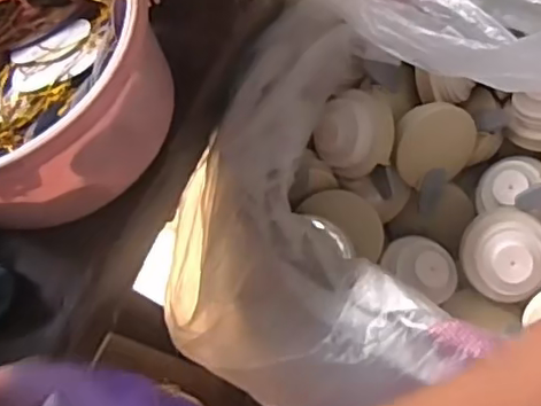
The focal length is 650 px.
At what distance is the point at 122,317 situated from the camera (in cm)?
57.3

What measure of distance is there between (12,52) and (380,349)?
355mm

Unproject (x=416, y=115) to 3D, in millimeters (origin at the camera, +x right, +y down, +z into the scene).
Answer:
(136, -81, 593)

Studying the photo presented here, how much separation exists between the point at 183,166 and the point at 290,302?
0.480ft

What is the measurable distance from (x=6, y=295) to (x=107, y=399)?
0.665 feet

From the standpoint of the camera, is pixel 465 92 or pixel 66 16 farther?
pixel 465 92

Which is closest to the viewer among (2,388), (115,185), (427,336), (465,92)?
(2,388)

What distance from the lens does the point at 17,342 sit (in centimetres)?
51.6

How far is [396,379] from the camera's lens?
47.8 centimetres

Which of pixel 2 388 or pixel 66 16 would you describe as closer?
pixel 2 388

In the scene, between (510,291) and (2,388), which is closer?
(2,388)

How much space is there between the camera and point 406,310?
0.477 m

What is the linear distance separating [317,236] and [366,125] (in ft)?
0.399

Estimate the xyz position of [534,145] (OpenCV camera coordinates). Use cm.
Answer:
(25.2, -5.4, 59.1)

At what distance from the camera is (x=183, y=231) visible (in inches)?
23.07

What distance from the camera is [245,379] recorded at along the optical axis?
544 mm

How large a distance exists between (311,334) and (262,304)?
0.151ft

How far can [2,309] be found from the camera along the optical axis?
0.515 metres

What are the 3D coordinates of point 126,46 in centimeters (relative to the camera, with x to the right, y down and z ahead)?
(-8.8, -9.9, 42.5)

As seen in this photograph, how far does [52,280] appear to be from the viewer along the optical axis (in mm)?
531

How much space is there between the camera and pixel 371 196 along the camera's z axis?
2.027 ft

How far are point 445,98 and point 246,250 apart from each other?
25.3cm

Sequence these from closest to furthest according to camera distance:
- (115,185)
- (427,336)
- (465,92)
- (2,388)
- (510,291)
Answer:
(2,388) → (427,336) → (115,185) → (510,291) → (465,92)
